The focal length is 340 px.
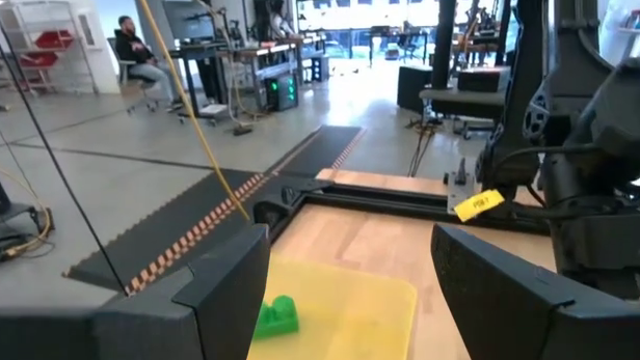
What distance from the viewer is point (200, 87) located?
5.211m

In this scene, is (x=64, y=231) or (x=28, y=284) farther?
(x=64, y=231)

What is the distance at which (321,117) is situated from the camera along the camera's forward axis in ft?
14.531

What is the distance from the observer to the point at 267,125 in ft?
13.992

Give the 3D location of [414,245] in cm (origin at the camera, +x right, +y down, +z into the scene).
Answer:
(15.7, 10.9, 56.1)

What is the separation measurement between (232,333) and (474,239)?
0.066m

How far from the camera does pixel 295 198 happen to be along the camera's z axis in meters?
0.689

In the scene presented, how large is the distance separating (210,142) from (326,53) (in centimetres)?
294.5

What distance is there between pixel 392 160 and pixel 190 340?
3.095 metres

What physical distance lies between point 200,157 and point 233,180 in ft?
2.368

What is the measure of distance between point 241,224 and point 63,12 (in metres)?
5.519

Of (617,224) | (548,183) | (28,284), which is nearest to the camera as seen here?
(617,224)

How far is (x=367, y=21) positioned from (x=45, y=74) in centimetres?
546.0

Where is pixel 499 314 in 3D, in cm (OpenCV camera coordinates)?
(3.9, 2.9, 7.2)

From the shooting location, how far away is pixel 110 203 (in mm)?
2553

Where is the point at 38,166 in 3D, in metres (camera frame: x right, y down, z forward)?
(-2.781, -0.134, 3.289)

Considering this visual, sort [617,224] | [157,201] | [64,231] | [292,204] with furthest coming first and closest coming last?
[157,201]
[64,231]
[292,204]
[617,224]

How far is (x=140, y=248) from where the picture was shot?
2.001 m

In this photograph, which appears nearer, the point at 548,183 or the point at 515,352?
the point at 515,352

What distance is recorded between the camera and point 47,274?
71.72 inches

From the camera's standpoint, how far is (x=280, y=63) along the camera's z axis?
5.398 meters

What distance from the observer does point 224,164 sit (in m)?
3.170

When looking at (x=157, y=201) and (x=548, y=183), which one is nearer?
(x=548, y=183)
